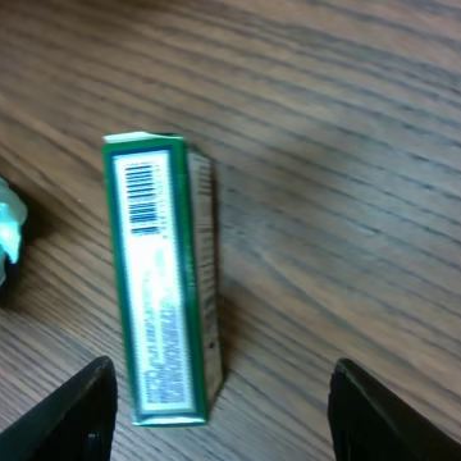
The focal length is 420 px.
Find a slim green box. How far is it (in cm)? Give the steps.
Location: (156, 173)
Edges: (155, 135), (176, 426)
Apparent span = √((176 − 155)² + (426 − 135)²) = 292 px
Physical span ≈ 9.3 cm
Distance = focal length × physical span ÷ apparent span = 420 × 9.3 ÷ 292 = 13.4 cm
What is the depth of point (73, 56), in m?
0.168
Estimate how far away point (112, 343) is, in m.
0.170
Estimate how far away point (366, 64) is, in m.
0.148
